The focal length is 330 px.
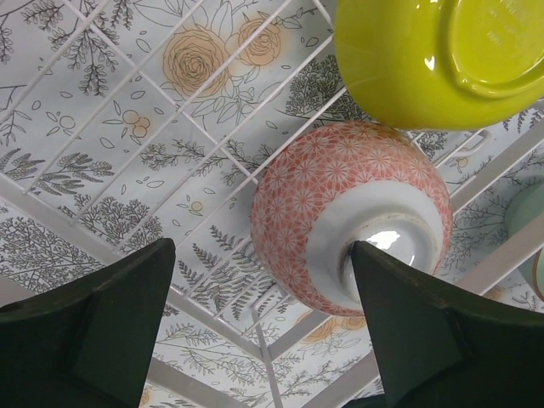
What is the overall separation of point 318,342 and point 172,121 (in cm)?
23.5

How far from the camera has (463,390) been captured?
69mm

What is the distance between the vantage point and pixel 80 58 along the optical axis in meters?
0.186

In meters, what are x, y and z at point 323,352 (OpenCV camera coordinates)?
(0.056, 0.140, 0.320)

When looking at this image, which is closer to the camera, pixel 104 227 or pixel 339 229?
pixel 339 229

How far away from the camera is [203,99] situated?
0.684 ft

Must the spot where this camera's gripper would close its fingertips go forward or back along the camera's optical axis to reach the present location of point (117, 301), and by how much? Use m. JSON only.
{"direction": "back", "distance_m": 0.055}

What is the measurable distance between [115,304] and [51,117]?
0.155 metres

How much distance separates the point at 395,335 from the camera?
101mm

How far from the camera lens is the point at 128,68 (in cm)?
19.4

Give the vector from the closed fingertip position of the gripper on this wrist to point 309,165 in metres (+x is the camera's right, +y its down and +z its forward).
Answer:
(0.023, -0.038, 0.013)

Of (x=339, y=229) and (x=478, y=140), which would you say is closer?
(x=339, y=229)

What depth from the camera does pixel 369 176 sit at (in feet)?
0.498

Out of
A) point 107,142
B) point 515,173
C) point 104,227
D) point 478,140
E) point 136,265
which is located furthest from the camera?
point 515,173

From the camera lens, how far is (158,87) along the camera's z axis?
0.198m

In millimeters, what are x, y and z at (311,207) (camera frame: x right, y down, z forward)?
(21, 0, 155)

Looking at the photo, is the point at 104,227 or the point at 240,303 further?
the point at 240,303

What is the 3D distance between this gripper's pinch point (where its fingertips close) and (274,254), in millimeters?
24

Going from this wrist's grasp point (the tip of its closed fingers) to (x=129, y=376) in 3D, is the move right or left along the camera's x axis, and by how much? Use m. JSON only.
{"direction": "left", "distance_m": 0.041}

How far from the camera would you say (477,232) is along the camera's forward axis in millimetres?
299

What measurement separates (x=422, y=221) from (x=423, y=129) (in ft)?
0.162

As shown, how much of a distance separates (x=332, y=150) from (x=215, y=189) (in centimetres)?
10.0

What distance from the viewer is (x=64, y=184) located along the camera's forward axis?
8.33 inches

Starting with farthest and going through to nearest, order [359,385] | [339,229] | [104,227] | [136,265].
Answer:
[104,227]
[359,385]
[339,229]
[136,265]

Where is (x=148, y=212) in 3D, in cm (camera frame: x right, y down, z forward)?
(-8.1, 0.4, 23.0)

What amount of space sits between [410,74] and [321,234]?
77 millimetres

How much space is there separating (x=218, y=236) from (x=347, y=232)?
0.124 meters
